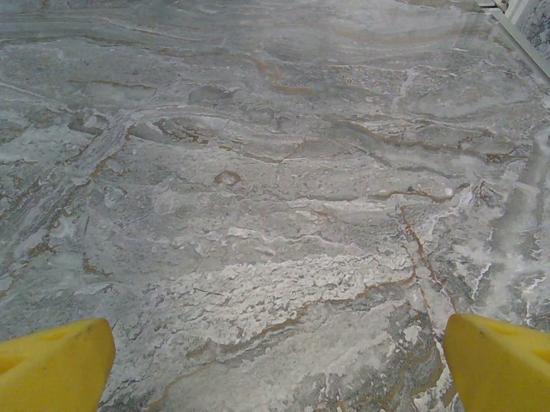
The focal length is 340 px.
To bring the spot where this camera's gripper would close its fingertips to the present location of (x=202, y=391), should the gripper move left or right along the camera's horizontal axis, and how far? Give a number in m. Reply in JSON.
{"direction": "left", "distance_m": 0.030}

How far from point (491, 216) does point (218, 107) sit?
17.8 centimetres

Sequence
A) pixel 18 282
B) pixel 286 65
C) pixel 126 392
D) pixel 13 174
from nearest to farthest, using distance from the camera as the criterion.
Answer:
pixel 126 392, pixel 18 282, pixel 13 174, pixel 286 65

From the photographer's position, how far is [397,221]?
0.177 metres

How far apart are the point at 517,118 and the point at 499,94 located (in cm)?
2.6

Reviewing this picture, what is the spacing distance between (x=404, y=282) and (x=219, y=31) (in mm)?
251

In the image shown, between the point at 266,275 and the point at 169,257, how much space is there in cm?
4.8

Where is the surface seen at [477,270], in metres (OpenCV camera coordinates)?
(0.097, 0.032, 0.161)

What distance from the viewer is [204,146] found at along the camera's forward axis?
0.207 m

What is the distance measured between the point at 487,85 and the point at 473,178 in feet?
0.328

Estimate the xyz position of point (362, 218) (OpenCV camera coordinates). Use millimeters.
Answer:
(45, 7, 178)

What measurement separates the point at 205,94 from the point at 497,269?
0.205 meters

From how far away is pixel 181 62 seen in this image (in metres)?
0.258

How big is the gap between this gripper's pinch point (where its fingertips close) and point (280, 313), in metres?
0.055

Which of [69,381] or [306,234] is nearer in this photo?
[69,381]

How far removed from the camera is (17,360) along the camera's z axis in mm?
71

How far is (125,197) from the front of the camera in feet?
0.599

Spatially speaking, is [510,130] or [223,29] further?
[223,29]

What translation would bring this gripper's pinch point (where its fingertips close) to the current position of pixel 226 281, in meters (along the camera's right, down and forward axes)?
(-0.024, -0.001, 0.063)

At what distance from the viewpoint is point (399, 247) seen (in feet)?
0.550

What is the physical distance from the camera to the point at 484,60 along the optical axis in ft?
0.878

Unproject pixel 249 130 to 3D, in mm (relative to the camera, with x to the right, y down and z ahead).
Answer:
(-17, -48, 215)

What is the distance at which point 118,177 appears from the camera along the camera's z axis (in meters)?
0.191

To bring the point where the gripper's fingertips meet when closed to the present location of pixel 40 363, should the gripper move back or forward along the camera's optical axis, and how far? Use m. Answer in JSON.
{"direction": "back", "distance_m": 0.026}

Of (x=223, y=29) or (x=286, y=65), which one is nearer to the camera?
(x=286, y=65)

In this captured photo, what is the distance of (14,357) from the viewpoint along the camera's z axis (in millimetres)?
72

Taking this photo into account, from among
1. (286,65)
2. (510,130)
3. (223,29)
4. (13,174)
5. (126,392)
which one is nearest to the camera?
(126,392)
